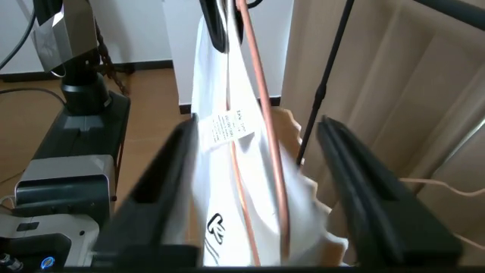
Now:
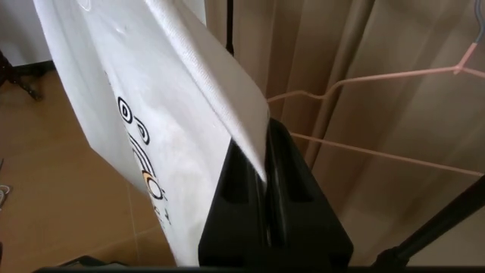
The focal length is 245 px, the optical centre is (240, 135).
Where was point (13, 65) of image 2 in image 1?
[113, 62]
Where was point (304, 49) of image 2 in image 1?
[403, 101]
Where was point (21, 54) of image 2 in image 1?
[120, 54]
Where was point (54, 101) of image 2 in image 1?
[138, 98]
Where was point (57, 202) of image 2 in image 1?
[129, 191]
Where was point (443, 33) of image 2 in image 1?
out of view
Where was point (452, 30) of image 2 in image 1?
out of view
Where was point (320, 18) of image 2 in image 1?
[433, 76]
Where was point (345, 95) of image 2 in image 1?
[445, 159]
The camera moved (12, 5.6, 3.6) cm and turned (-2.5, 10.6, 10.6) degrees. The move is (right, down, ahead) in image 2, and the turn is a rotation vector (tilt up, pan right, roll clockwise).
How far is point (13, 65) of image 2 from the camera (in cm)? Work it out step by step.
Same point in image 1: (113, 62)
Lens distortion: too large to triangulate
Depth by eye ≈ 181.6 cm
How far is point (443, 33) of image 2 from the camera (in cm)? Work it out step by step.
Same point in image 1: out of view, so can't triangulate
Depth by eye ≈ 42.1 cm
